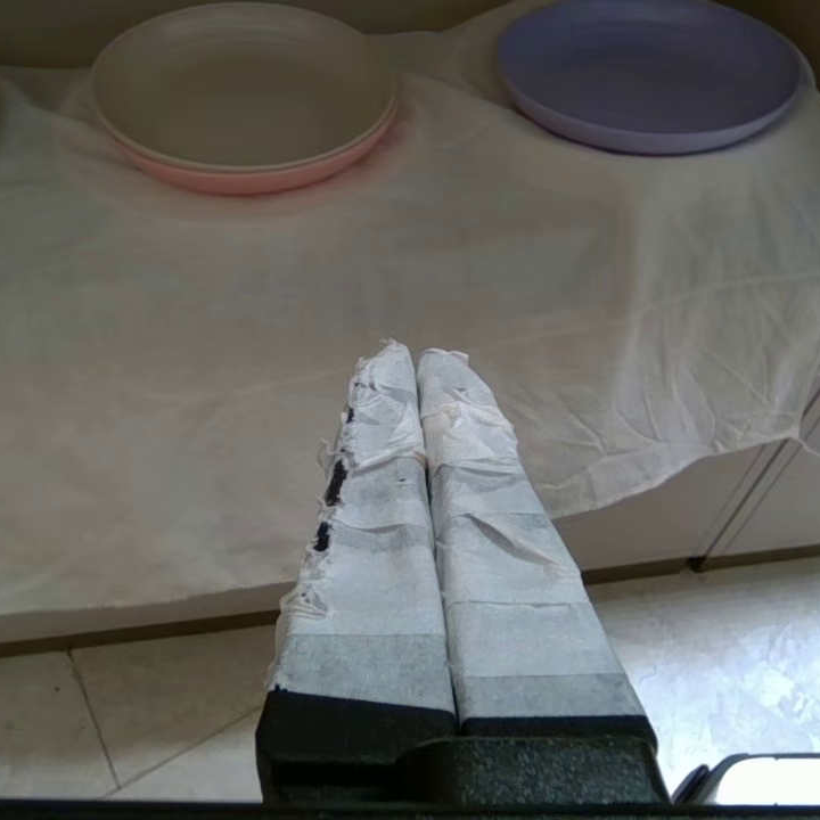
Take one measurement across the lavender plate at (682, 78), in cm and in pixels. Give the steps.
Real span ≈ 19.8 cm
Endpoints: (500, 78), (808, 78)
Apparent span = 808 − 500 = 308 px
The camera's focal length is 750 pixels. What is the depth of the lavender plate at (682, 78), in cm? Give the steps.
Depth = focal length × real span ÷ apparent span = 750 × 19.8 ÷ 308 = 48.2 cm
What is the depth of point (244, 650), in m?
0.748
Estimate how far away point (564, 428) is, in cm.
47.3
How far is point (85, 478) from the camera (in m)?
0.420
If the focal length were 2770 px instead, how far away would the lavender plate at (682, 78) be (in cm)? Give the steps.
Depth = focal length × real span ÷ apparent span = 2770 × 19.8 ÷ 308 = 178.1 cm
